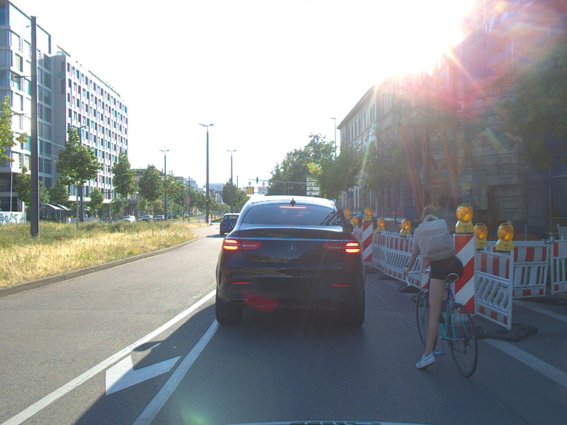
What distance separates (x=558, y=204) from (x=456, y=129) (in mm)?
4376

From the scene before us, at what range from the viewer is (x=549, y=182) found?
17.2 meters

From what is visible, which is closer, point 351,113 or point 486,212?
point 486,212

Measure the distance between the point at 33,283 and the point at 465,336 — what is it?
842cm

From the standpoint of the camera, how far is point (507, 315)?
884 cm

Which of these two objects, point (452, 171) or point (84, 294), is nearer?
point (84, 294)

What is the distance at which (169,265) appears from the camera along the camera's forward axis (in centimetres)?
1605

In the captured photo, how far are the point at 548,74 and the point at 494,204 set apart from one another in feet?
16.3

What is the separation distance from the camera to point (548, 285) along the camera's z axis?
11.5 m

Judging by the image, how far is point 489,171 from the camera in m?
16.3

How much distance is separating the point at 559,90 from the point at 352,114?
5327 cm

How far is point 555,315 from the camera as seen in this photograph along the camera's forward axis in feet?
28.5

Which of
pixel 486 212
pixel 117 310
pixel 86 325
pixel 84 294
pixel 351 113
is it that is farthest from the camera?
pixel 351 113

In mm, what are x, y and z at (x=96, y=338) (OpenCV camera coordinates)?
(-2240, 1434, 6952)

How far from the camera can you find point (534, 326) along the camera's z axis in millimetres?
7534

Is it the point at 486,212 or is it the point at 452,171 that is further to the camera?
the point at 486,212

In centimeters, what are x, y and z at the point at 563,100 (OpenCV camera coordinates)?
(550, -209, 1103)

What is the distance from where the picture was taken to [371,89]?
51.2 m

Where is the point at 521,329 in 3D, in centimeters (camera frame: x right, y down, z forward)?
(303, 142, 719)

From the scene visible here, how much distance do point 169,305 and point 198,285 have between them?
230 centimetres

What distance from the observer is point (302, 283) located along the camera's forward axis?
6.94m

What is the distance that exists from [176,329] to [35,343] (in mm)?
1676

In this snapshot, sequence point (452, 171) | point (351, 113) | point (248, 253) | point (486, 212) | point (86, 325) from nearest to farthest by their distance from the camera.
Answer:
point (248, 253) → point (86, 325) → point (452, 171) → point (486, 212) → point (351, 113)
